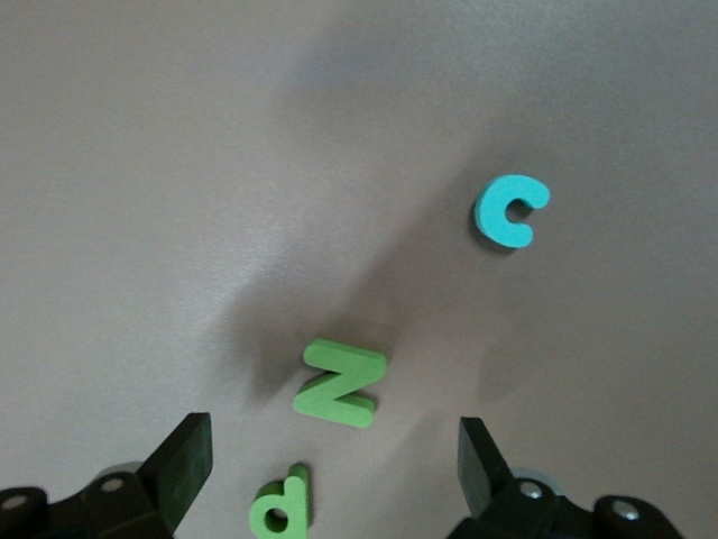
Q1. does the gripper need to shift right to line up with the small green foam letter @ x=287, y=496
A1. no

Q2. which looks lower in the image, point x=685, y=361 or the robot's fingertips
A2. the robot's fingertips

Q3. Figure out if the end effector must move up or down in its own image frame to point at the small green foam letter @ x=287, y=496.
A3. down

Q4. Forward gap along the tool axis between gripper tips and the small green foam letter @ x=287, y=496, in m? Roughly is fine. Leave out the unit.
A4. 0.01

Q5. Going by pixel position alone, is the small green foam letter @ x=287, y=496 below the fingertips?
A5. yes

